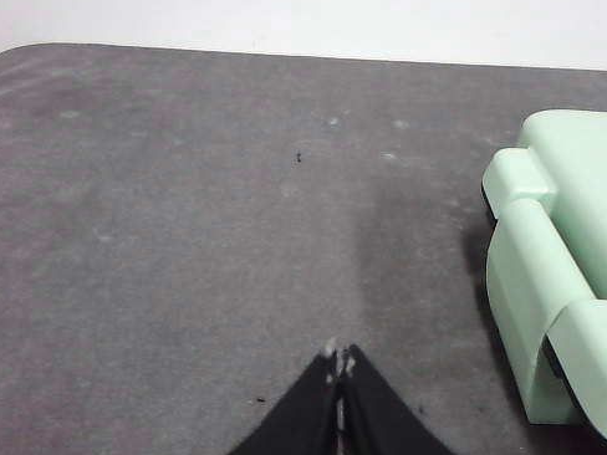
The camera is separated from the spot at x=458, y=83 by 61.4cm.
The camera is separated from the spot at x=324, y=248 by 35.4cm.
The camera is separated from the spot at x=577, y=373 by 18.4cm.
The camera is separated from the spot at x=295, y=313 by 30.4cm.
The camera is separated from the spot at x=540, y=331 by 21.3cm.
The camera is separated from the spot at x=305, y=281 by 32.6cm.
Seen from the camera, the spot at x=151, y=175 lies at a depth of 42.6cm.
